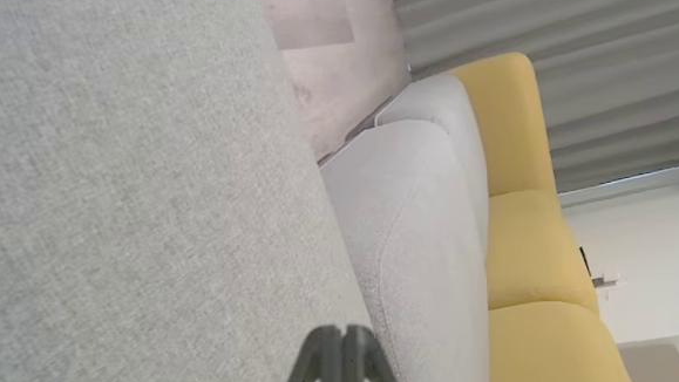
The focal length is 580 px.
From where this photo was taken, how far away is the surface at [500, 220] in cm? Say it as you would aloud. -> Two hundred forty-one centimetres.
How far off is the surface at [88, 259] from whoever took this picture in cm? Say it as you would aloud. -> Sixteen centimetres.
Which one is farther, camera-wise: the surface at [612, 311] or the surface at [516, 293]? -> The surface at [612, 311].
